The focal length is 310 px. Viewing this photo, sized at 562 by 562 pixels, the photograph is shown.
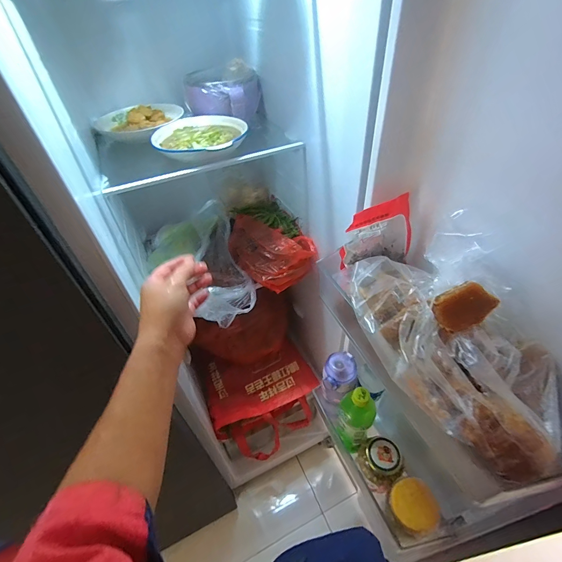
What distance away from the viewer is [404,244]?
45.1 centimetres

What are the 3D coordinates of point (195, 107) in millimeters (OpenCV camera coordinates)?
(-195, -394, 713)

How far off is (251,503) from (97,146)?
1.342m

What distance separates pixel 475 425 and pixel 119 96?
0.954 m

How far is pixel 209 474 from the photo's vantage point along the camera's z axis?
1101 mm

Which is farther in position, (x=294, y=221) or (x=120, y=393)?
(x=294, y=221)

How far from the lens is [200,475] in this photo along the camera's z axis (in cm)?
106.4

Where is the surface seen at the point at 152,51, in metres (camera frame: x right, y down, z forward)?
(-0.314, -0.562, 0.769)

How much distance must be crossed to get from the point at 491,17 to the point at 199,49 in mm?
743

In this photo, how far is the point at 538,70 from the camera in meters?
0.276

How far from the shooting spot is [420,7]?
0.316 m

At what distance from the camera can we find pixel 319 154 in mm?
592

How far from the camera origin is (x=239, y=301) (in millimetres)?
735

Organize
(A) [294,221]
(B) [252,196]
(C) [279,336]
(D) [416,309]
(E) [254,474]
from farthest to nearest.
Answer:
(E) [254,474] > (C) [279,336] > (B) [252,196] > (A) [294,221] > (D) [416,309]

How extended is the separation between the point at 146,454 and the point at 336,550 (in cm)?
17.4

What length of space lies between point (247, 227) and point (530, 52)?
605 mm

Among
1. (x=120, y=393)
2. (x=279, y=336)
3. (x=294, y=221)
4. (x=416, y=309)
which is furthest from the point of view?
(x=279, y=336)

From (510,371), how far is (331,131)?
17.30 inches

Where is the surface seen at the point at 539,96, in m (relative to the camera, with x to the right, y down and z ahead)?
(0.236, -0.168, 0.285)

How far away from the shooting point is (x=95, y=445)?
267mm

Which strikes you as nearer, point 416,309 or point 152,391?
point 152,391

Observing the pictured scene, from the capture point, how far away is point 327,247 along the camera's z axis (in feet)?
2.265

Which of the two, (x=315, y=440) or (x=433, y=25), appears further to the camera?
(x=315, y=440)
